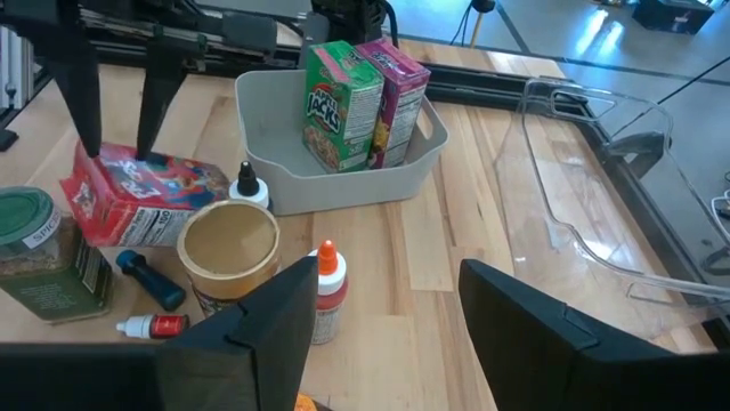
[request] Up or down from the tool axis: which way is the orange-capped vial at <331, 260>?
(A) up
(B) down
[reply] (B) down
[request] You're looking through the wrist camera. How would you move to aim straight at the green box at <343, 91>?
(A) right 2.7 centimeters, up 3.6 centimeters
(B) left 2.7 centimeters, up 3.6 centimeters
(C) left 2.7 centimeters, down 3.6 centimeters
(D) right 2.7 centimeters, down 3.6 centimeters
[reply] (B) left 2.7 centimeters, up 3.6 centimeters
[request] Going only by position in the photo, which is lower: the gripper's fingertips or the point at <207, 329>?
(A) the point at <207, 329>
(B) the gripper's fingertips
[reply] (A) the point at <207, 329>
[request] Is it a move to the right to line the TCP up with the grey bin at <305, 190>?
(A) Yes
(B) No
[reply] (B) No
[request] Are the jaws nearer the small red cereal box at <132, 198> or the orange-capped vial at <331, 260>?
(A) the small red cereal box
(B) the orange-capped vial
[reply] (B) the orange-capped vial
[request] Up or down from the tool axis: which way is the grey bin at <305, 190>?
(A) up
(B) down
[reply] (B) down
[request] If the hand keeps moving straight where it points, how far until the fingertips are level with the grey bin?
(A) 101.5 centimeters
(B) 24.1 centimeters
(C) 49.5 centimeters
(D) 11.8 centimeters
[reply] (B) 24.1 centimeters
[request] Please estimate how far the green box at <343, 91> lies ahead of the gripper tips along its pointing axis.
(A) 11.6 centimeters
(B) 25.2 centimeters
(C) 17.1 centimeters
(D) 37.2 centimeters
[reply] (B) 25.2 centimeters
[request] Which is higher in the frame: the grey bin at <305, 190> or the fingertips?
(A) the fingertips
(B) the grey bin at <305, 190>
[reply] (B) the grey bin at <305, 190>
